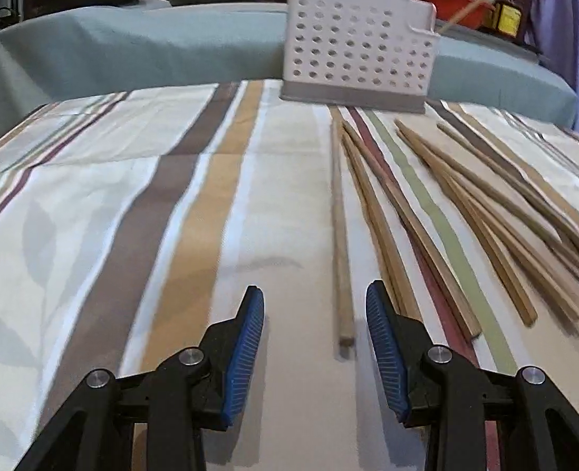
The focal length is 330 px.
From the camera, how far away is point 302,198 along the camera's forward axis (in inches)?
7.84

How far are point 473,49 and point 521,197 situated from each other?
43.8cm

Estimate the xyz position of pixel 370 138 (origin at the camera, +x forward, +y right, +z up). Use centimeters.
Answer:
(28.5, 7.5, 9.0)

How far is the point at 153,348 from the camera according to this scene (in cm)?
11.6

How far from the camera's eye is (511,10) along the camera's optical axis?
484 mm

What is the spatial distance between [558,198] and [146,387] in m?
0.335

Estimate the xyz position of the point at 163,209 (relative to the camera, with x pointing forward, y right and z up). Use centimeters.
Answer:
(18.3, -7.6, 1.5)

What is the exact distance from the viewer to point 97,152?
24.2cm

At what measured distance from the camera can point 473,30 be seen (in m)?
0.499

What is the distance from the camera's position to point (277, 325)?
0.129 m

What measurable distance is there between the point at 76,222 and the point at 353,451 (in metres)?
0.188

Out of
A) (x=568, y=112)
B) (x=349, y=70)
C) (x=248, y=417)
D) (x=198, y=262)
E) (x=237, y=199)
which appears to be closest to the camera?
(x=248, y=417)

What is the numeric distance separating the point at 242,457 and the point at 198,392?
3.7cm

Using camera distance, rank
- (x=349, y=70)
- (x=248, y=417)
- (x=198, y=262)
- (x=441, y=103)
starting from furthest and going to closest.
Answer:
(x=441, y=103) > (x=349, y=70) > (x=198, y=262) > (x=248, y=417)

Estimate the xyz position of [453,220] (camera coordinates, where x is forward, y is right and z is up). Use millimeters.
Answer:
(188, 105, 8)

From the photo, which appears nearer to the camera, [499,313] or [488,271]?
[499,313]

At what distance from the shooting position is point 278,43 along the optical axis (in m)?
0.448

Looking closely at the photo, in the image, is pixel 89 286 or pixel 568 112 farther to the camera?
pixel 568 112

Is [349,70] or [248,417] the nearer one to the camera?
[248,417]

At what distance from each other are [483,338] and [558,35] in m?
1.012

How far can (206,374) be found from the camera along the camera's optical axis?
0.077 m

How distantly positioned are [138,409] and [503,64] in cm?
70.2

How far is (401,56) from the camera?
31.9cm
